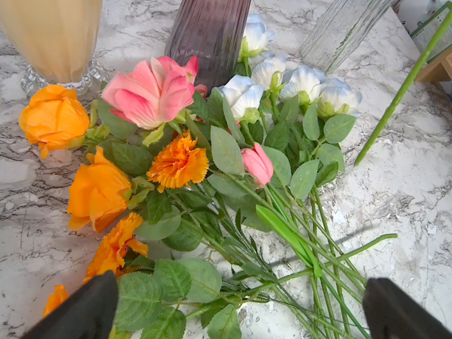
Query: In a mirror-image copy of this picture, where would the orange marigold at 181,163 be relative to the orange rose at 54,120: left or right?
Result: left
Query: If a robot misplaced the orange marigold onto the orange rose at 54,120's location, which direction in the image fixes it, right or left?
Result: right
